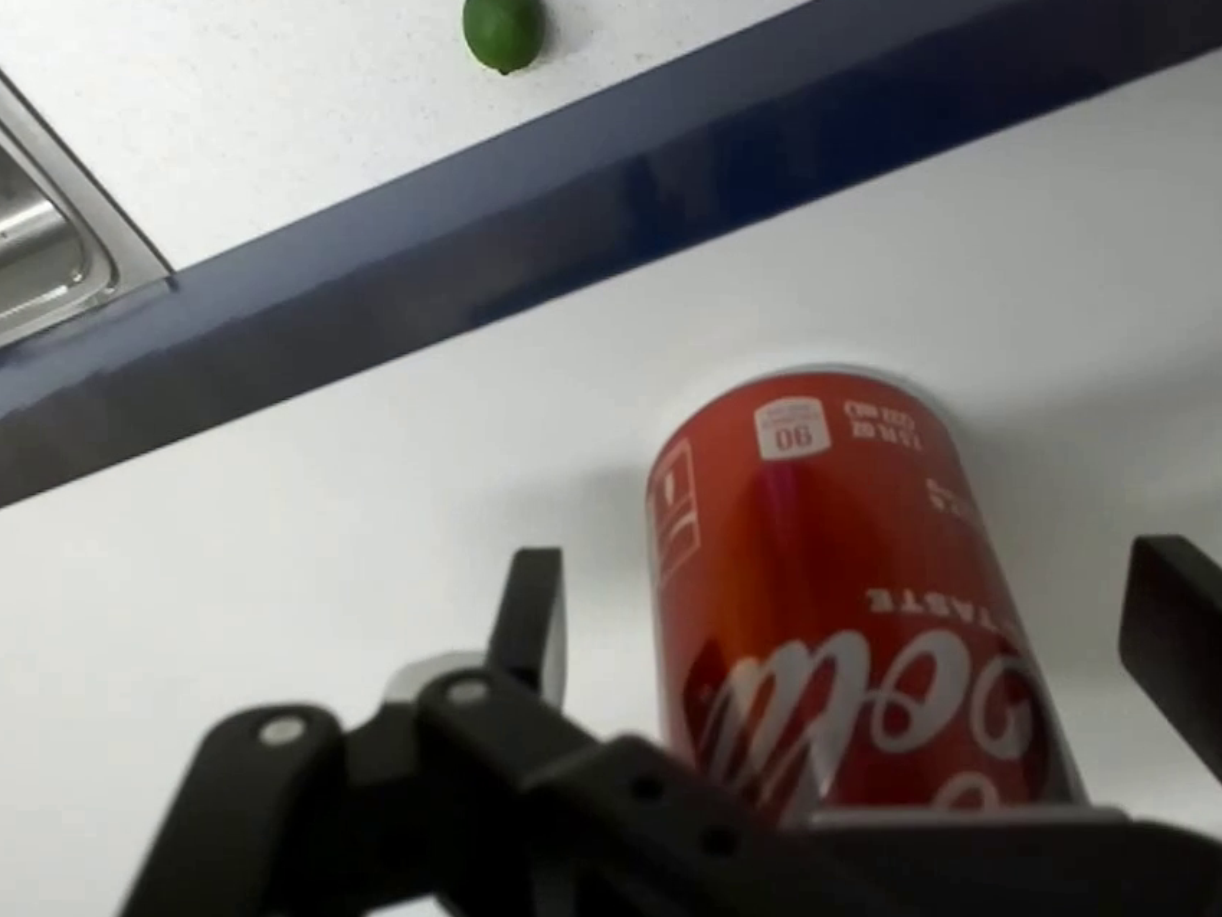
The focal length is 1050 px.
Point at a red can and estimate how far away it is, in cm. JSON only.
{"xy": [851, 680], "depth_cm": 13.4}
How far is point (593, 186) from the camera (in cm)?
18.6
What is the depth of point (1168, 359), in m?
0.177
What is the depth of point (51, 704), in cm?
22.9
